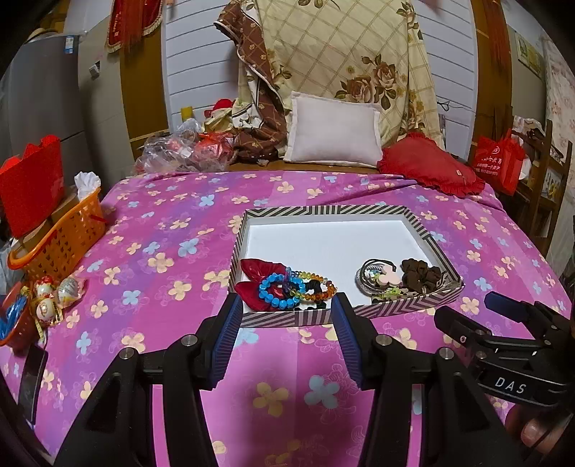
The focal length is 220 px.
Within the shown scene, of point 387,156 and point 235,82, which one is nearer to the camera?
point 387,156

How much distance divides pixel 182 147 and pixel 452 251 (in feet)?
3.234

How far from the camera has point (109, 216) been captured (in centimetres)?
47.7

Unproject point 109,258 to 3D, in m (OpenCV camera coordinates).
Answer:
(-0.380, 0.037, 0.357)

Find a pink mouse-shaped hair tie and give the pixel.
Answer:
[392,277]

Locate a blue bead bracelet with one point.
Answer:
(279,291)

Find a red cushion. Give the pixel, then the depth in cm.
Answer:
[428, 169], 61.1 cm

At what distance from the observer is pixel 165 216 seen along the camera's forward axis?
478 millimetres

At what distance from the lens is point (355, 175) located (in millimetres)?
628

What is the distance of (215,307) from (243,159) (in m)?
0.724

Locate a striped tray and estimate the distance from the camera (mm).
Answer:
[288, 318], 239 mm

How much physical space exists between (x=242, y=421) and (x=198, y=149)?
2.954ft

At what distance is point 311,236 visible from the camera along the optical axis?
15.52 inches

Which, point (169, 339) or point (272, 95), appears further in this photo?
point (272, 95)

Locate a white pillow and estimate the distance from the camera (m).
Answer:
[334,131], 0.810 m

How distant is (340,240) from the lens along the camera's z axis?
38.2 cm

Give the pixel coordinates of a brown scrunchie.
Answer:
(421, 275)

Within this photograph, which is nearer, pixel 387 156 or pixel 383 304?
pixel 383 304

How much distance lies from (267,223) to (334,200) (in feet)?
0.546

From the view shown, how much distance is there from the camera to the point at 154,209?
1.657 feet

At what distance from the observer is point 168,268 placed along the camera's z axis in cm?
33.7

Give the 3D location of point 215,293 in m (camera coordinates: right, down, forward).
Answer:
(-0.103, 0.075, 0.297)

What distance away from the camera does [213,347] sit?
0.074 m
